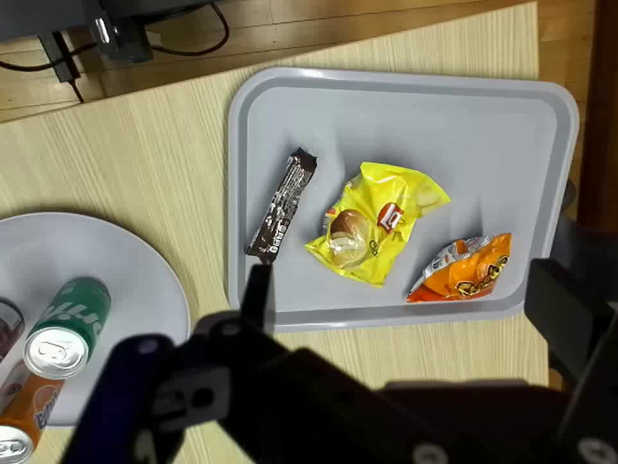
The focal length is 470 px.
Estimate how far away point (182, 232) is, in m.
0.522
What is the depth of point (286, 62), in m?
0.484
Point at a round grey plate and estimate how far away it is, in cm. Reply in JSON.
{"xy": [40, 249], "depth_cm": 49.3}
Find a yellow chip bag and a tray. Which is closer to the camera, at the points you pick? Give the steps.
Yellow chip bag: pixel (393, 194), depth ≈ 49.5 cm
Tray: pixel (478, 131), depth ≈ 55.4 cm
Depths: 49.5 < 55.4
Closer: yellow chip bag
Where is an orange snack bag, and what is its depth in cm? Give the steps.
Pixel: (461, 272)
Edges: (455, 241), (462, 299)
Span in pixels = √((462 − 455)² + (299 − 241)²) = 58 px
Real span ≈ 7.2 cm
Distance = focal length × real span ÷ span in pixels = 470 × 7.2 ÷ 58 = 58.3 cm
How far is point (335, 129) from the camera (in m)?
0.517
